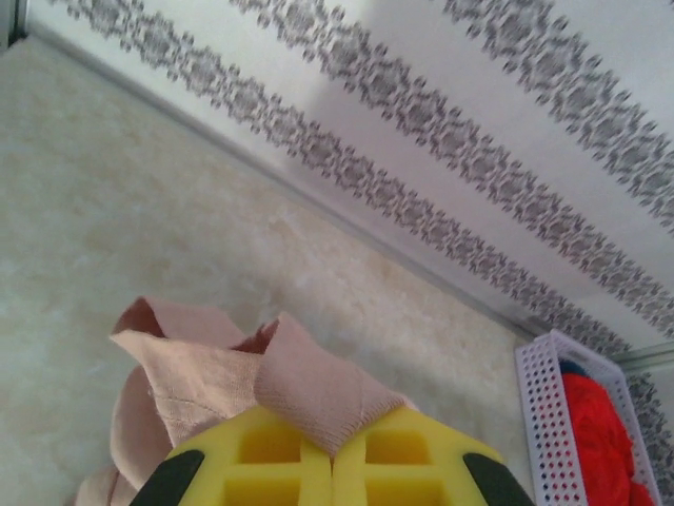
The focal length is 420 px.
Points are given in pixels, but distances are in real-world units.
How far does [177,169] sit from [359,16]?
0.902ft

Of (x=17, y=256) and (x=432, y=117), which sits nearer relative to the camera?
(x=17, y=256)

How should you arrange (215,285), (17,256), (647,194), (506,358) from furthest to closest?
(506,358), (647,194), (215,285), (17,256)

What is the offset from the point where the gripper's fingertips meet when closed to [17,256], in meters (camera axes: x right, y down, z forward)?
(-0.285, -0.034, 0.278)

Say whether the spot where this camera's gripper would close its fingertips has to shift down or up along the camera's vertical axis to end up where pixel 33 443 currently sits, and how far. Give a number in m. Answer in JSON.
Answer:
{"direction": "down", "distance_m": 0.114}

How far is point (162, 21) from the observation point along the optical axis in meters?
0.460

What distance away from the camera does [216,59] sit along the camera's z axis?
48.9 cm

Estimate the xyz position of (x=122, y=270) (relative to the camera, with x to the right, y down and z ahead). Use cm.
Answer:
(-21.2, 1.4, 42.2)

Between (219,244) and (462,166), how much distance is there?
0.339m

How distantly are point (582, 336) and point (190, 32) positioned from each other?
902mm

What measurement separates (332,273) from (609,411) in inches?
22.05

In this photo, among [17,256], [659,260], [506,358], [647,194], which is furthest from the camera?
[506,358]

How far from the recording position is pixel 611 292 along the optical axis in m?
0.733

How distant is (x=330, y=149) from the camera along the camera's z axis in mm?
571

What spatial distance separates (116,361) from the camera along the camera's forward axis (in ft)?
1.258

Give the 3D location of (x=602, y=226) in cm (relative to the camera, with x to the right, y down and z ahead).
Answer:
(40.7, -4.5, 61.2)

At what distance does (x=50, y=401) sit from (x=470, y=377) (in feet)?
1.882

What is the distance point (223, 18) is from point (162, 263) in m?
0.275

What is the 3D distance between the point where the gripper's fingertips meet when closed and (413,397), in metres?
0.528

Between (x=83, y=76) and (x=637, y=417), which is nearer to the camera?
(x=83, y=76)

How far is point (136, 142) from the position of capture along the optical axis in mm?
494

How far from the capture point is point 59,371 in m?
0.354

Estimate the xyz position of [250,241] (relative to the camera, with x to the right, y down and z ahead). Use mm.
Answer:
(-102, -19, 530)

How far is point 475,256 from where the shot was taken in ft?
2.328

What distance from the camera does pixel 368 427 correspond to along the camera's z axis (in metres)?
0.073

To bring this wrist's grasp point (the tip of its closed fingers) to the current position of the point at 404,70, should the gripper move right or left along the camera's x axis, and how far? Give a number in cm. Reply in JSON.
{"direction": "right", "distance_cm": 8.4}

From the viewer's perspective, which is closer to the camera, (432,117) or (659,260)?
(432,117)
